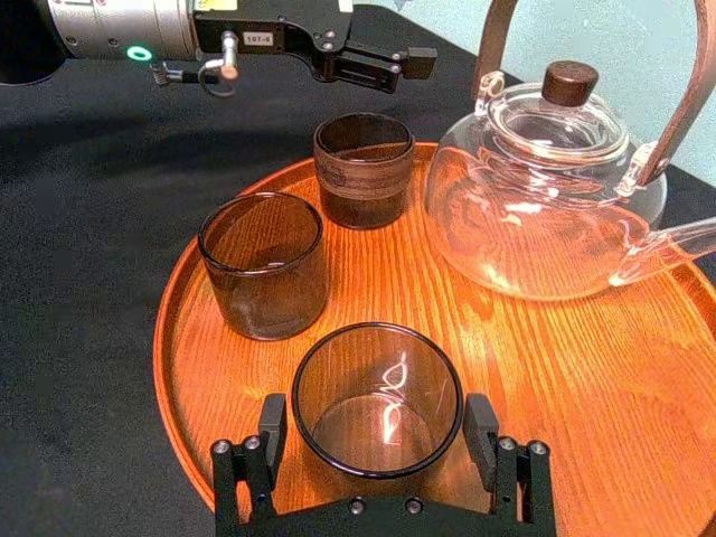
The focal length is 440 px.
Give me the depth of point (267, 74).
Answer:
Around 21.5 in.
Please estimate how far point (661, 321) lies from point (624, 427).
Answer:
Roughly 3.3 in.
How much farther into the scene does point (322, 200) lie than point (181, 52)?
Answer:
It's 2.1 in farther away.
If you measured straight from point (181, 52) to point (322, 200) with a ruler, what would you get?
Answer:
Roughly 5.3 in in a straight line.
How much distance separates the camera from point (624, 427)?
Answer:
Approximately 8.7 in.
From the camera, how far is point (661, 321)?
Answer:
Looks like 10.5 in.
So how far away from us is point (168, 41) in this picture?
Answer:
Its depth is about 10.8 in.
Please verify whether the lens is less than 5 in from point (662, 480).
Answer:
No
